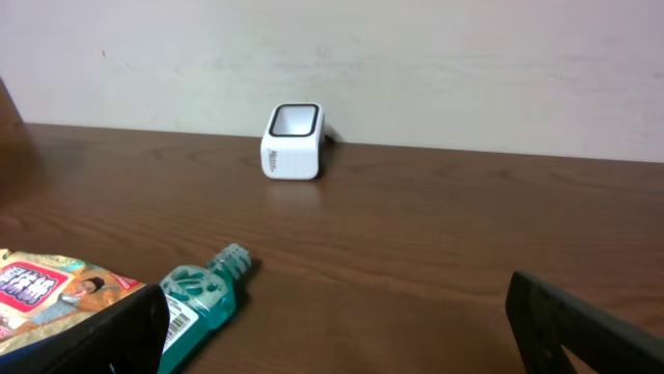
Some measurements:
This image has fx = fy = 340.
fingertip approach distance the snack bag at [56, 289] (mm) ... 156
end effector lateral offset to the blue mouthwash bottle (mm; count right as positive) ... -112
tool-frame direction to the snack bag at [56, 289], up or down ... down
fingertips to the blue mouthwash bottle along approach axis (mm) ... 149
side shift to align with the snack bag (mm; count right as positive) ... -242
